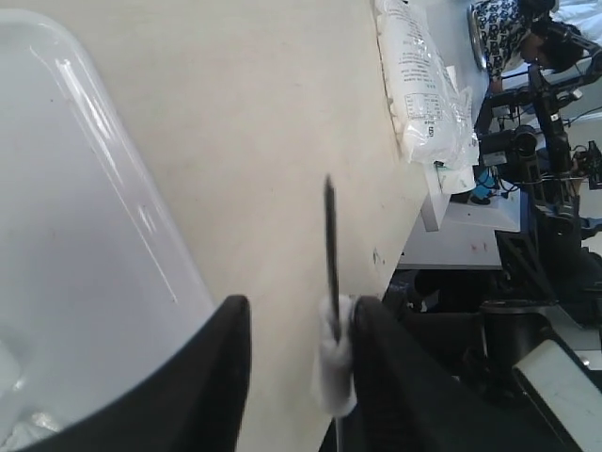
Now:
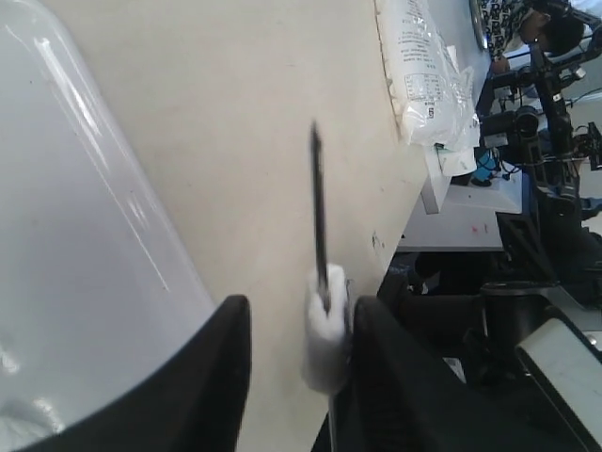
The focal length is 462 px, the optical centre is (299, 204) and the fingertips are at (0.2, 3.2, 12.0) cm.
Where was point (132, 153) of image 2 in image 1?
[145, 169]
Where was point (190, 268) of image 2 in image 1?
[198, 281]
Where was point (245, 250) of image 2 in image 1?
[251, 263]
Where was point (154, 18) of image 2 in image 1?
[166, 41]
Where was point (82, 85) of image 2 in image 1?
[100, 104]
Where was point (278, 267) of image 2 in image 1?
[282, 282]
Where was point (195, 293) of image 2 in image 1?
[202, 304]
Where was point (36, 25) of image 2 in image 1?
[58, 47]
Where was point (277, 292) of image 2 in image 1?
[281, 306]
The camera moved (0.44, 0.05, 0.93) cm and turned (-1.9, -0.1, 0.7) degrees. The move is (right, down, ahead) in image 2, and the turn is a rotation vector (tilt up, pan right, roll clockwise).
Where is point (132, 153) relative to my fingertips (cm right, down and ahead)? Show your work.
Match in image 1: (145, 169)
Lens distortion: small
Without the rotation = (145, 169) rotated by (1.9, 0.1, -0.7) degrees = (145, 155)
Disparity in x = 145 − 132 = 13 px
Pixels from centre = 145 − 299 = -154 px
Depth = (focal length × move right − pixels from centre × move ahead) ÷ disparity = (462 × 0.44 − (-154) × 0.93) ÷ 13 = (203.28 − (-143.22)) ÷ 13 = 346.5 ÷ 13 = 26.7 cm
Right of the camera = (x − centre x) × depth ÷ focal length = (132 − 299) × 26.7 ÷ 462 = -9.7 cm
Down from the camera = (y − centre y) × depth ÷ focal length = (153 − 204) × 26.7 ÷ 462 = -2.9 cm
Offset = (right, down, depth) − fingertips = (-9.7, -2.9, 26.7) − (0.2, 3.2, 12.0) = (-9.9, -6.1, 14.7) cm
If I closed now, would that point be between the fingertips? no
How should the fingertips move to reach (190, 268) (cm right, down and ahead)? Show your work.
Match in image 1: (198, 281)
Lens distortion: small
Without the rotation = (198, 281) rotated by (1.9, 0.1, -0.7) degrees = (200, 267)
Disparity in x = 200 − 190 = 10 px
Pixels from centre = 200 − 299 = -99 px
Depth = (focal length × move right − pixels from centre × move ahead) ÷ disparity = (462 × 0.44 − (-99) × 0.93) ÷ 10 = (203.28 − (-92.07)) ÷ 10 = 295.35 ÷ 10 = 29.5 cm
Right of the camera = (x − centre x) × depth ÷ focal length = (190 − 299) × 29.5 ÷ 462 = -7.0 cm
Down from the camera = (y − centre y) × depth ÷ focal length = (268 − 204) × 29.5 ÷ 462 = 4.1 cm
Offset = (right, down, depth) − fingertips = (-7.0, 4.1, 29.5) − (0.2, 3.2, 12.0) = (-7.2, 0.9, 17.5) cm
If I closed now, would that point be between the fingertips? no
